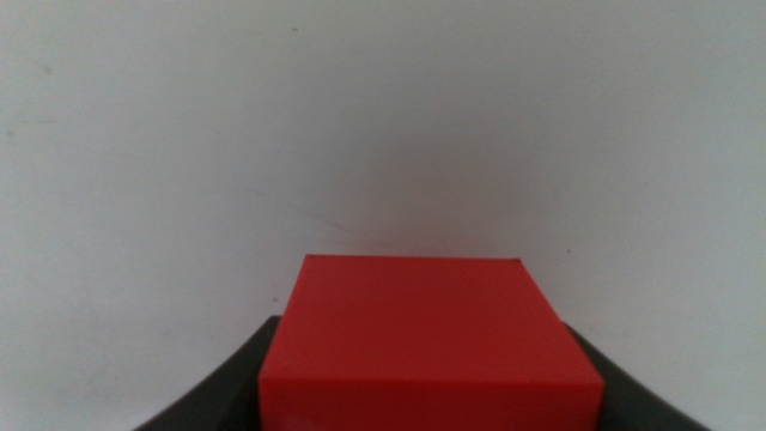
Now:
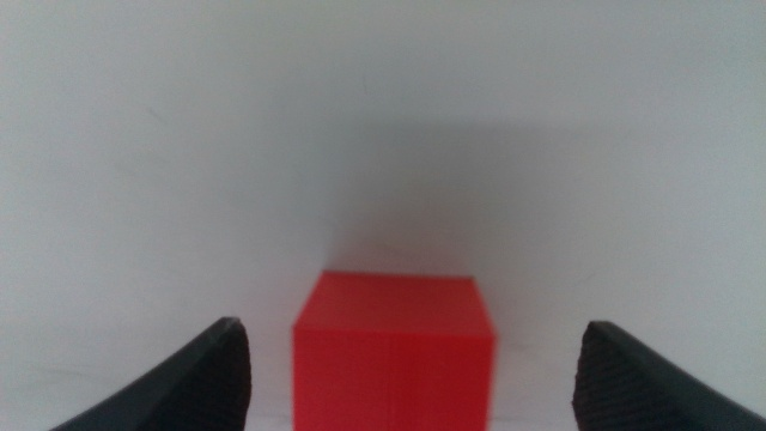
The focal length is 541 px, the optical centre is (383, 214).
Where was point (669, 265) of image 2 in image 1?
[663, 230]
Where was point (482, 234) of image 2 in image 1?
[440, 197]
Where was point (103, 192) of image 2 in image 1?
out of view
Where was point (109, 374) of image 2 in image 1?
[12, 364]
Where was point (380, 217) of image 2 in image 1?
[315, 179]
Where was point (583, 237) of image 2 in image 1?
[561, 199]
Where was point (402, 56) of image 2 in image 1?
out of view
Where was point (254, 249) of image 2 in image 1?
[165, 220]
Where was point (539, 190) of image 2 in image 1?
[508, 144]
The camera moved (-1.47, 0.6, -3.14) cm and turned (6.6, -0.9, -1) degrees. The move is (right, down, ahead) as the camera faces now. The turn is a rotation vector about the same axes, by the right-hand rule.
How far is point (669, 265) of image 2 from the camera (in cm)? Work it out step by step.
Same point in image 1: (663, 230)
Lens distortion: small
Corrected for the turn = (663, 230) rotated by (-6.6, 0.9, 1) degrees = (676, 298)
Disparity in y = 298 − 265 = 33 px
Pixels from centre = 298 − 214 = 84 px
Depth = (focal length × move down − pixels from centre × move ahead) ÷ disparity = (541 × 0.6 − 84 × (-3.14)) ÷ 33 = (324.6 − (-263.76)) ÷ 33 = 588.36 ÷ 33 = 17.8 cm
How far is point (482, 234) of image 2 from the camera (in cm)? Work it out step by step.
Same point in image 1: (440, 197)
Lens distortion: small
Corrected for the turn = (440, 197) rotated by (-6.6, 0.9, 1) degrees = (449, 261)
Disparity in x = 449 − 482 = -33 px
Pixels from centre = 449 − 383 = 66 px
Depth = (focal length × move right − pixels from centre × move ahead) ÷ disparity = (541 × (-1.47) − 66 × (-3.14)) ÷ (-33) = (-795.27 − (-207.24)) ÷ (-33) = -588.03 ÷ (-33) = 17.8 cm
